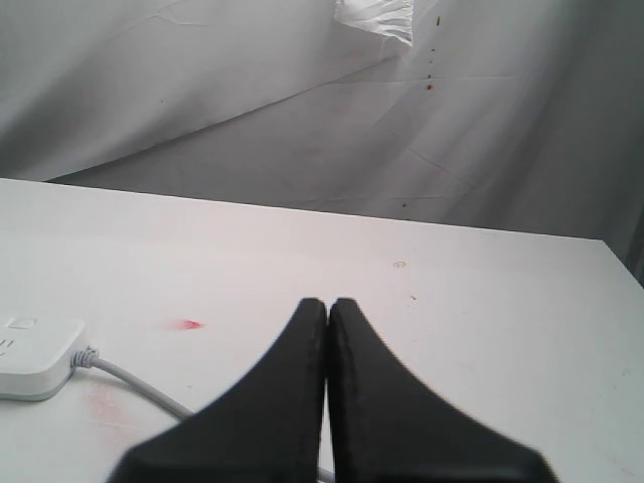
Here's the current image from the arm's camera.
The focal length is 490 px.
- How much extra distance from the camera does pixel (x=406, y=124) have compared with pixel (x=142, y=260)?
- From the camera, pixel (x=406, y=124) is more distant than pixel (x=142, y=260) by 44.8 centimeters.
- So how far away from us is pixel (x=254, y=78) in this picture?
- Pixel (x=254, y=78) has a depth from the camera of 99.6 centimeters.
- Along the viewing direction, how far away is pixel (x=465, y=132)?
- Along the camera's viewing axis, pixel (x=465, y=132) is 103.1 centimeters out.
